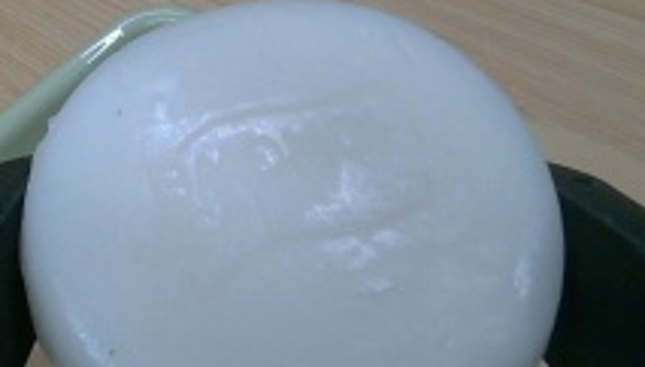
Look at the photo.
Query: Is the white soap bar at (292, 253) in excess of 13 centimeters from the lens?
Result: no
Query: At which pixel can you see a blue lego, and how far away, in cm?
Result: not in view
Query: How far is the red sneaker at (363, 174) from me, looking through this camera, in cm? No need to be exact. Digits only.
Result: not in view
